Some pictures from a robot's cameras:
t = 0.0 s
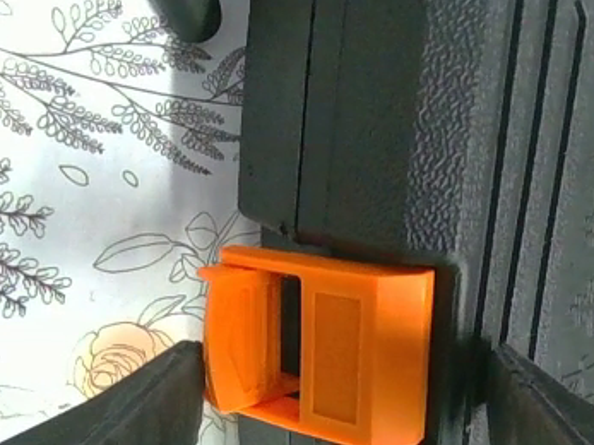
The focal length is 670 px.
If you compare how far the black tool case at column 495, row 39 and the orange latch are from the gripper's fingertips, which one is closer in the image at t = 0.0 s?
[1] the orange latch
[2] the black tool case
1
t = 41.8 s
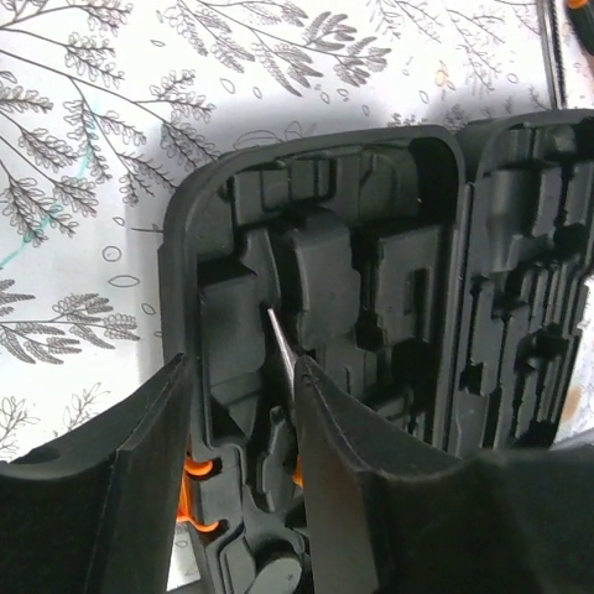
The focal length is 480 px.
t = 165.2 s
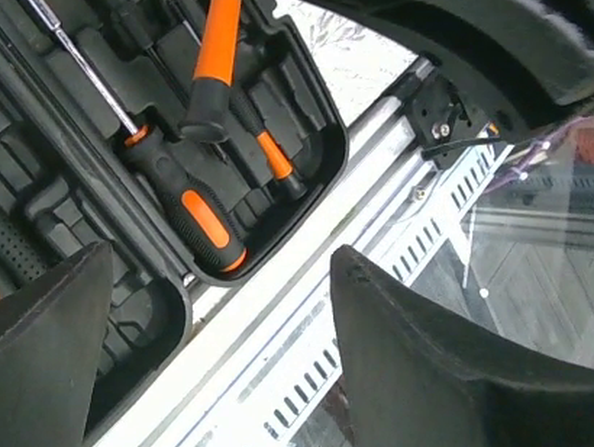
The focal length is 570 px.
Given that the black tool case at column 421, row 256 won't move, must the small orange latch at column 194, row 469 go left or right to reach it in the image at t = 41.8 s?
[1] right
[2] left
1
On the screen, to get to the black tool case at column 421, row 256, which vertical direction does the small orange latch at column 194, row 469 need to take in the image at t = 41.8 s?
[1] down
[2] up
2
